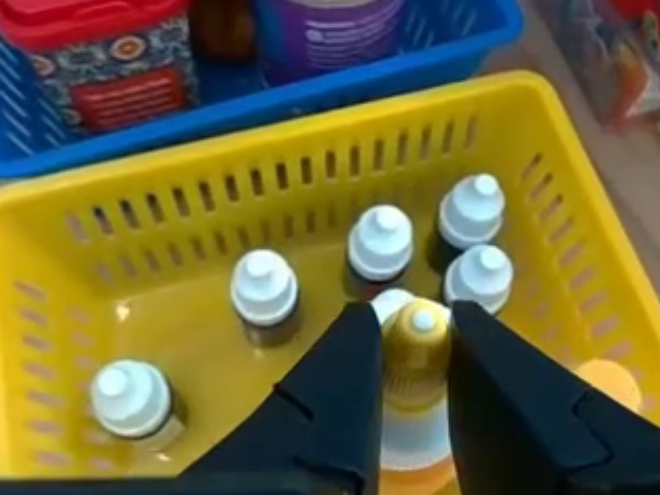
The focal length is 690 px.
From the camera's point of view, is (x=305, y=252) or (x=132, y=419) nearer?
(x=132, y=419)

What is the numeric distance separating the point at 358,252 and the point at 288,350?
0.043m

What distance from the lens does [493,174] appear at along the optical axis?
20.9cm

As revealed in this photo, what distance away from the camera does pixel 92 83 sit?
176 millimetres

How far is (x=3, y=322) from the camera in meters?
0.159

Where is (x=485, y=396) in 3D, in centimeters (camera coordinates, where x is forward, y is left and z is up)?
(7.9, -1.8, -1.7)

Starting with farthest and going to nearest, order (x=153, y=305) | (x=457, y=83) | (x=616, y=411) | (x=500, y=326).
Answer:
(x=153, y=305), (x=457, y=83), (x=500, y=326), (x=616, y=411)

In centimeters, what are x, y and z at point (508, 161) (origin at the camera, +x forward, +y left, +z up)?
(20.1, -5.3, 2.5)

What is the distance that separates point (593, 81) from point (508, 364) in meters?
0.187

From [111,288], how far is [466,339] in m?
0.147

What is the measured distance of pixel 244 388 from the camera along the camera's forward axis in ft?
0.679

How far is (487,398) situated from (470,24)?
6.16 inches

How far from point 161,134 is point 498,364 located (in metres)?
0.121

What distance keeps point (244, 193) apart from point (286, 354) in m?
0.052

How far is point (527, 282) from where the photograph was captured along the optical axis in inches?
8.17

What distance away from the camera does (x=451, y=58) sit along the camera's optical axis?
0.608 ft

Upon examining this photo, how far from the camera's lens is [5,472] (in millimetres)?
145

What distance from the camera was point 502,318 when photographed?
21.5cm

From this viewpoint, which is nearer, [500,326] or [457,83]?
[500,326]

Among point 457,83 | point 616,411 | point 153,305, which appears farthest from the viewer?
point 153,305

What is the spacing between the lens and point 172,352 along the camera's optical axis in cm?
21.0

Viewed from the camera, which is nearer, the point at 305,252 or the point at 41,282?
the point at 41,282

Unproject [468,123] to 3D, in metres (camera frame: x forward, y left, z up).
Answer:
(0.193, -0.039, 0.035)
